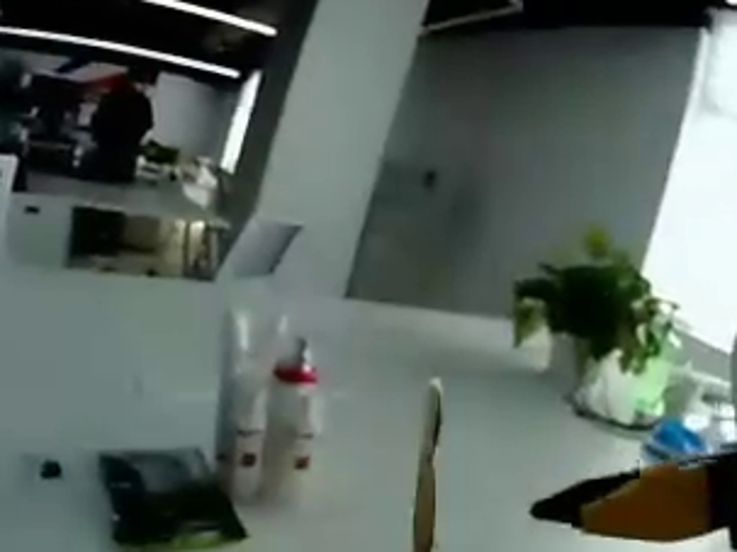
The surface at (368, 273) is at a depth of 4.0m.
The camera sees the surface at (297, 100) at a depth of 2.8m.
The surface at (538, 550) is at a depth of 0.5m.
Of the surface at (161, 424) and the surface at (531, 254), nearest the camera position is the surface at (161, 424).
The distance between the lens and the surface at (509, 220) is 3.1m.
